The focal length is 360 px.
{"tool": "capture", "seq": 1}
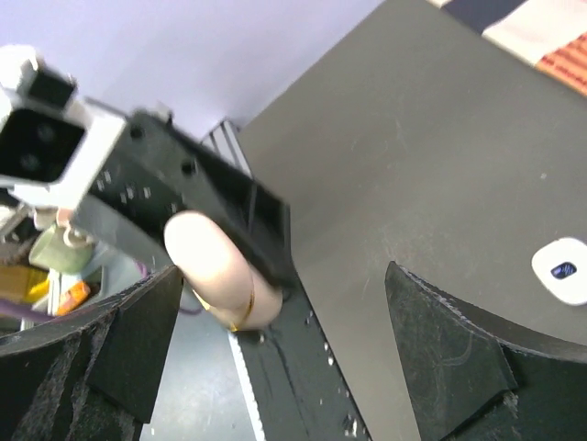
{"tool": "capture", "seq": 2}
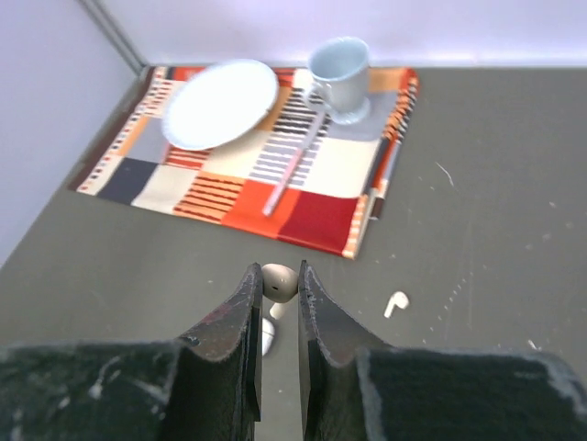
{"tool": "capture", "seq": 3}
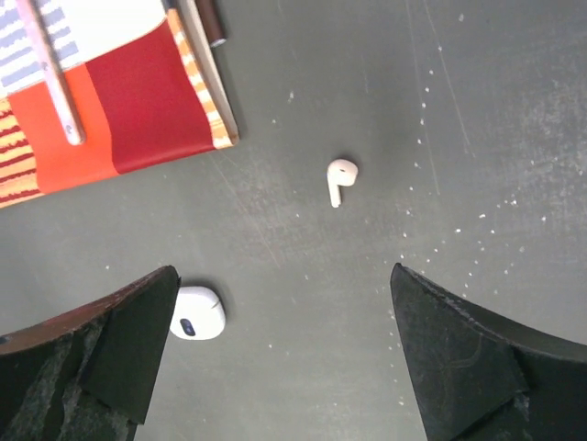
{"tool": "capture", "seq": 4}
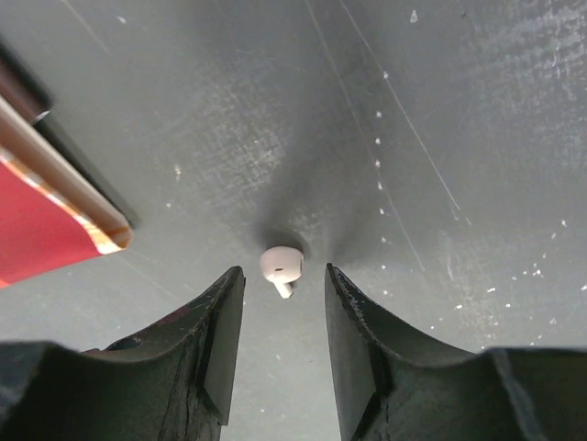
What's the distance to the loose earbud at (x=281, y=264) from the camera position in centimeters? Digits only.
14.6
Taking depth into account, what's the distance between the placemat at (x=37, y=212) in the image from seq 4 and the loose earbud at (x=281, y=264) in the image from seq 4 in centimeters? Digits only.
11.8
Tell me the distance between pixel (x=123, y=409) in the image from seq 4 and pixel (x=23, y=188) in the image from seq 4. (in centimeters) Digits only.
15.4
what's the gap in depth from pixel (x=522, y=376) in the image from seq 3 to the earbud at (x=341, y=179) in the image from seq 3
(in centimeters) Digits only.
15.0
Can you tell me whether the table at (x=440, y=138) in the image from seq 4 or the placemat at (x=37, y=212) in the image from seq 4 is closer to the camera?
table
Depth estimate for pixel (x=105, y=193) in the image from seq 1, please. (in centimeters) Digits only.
20.1
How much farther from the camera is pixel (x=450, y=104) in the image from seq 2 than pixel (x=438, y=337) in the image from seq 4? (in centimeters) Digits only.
34.7
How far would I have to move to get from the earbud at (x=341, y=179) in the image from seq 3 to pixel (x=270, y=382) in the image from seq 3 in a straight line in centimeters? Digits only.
20.1
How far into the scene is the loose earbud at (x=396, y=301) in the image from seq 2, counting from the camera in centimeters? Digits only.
39.3
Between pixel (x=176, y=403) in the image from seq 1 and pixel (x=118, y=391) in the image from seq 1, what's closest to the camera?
pixel (x=118, y=391) in the image from seq 1
